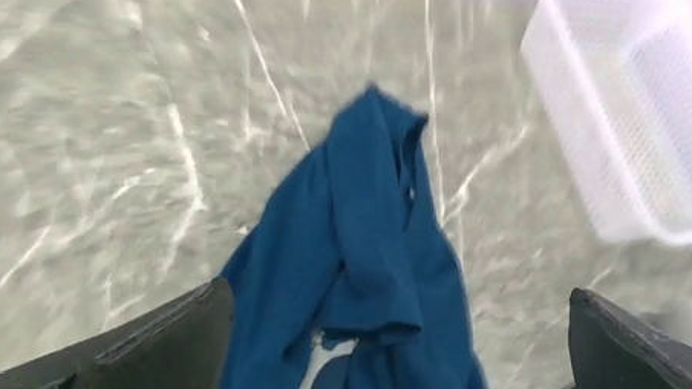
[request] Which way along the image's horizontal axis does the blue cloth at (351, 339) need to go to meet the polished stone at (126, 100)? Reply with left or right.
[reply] left
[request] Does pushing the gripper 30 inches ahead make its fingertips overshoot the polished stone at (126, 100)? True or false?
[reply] true
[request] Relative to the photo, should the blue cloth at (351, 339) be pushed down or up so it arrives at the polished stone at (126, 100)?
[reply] up
